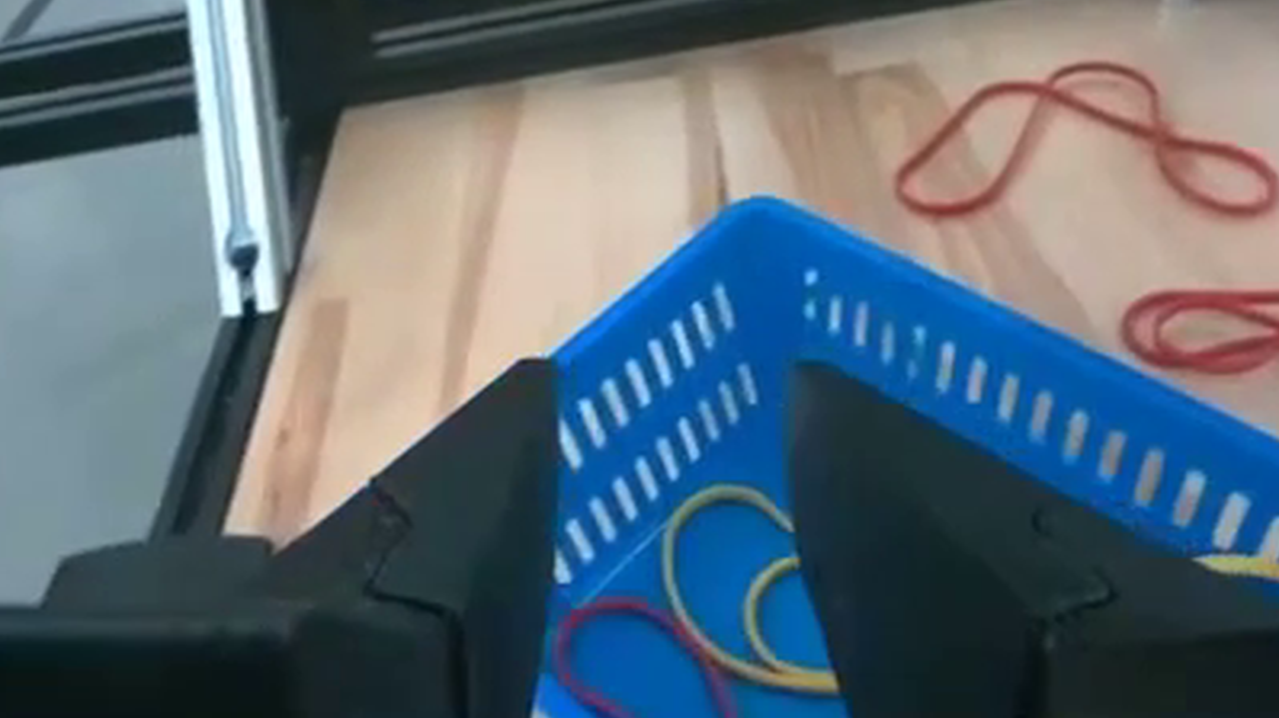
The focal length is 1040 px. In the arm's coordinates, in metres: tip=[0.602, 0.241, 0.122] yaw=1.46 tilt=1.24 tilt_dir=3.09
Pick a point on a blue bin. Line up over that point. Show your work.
Blue bin: pixel (774, 293)
Going straight down, the gripper lands: below the image
Error right in the image ≈ 0.020 m
Error up in the image ≈ 0.101 m
Image right, in the arm's axes = (cos(yaw), sin(yaw)) = (cos(1.46), sin(1.46)) = (0.111, 0.994)
Image up, in the arm's axes = (-sin(yaw), cos(yaw)) = (-0.994, 0.111)
Move = error right × image right + error up × image up = 0.020 × (0.111, 0.994) + 0.101 × (-0.994, 0.111) = (-0.098, 0.031) m
Goal = tip + move = (0.602, 0.241) + (-0.098, 0.031) = (0.504, 0.272) m
Length of the move = √((-0.098)² + 0.031²) = 0.103 m
Lined up before moving (within 0.02 m)? 0.103 ≥ 0.02, so no
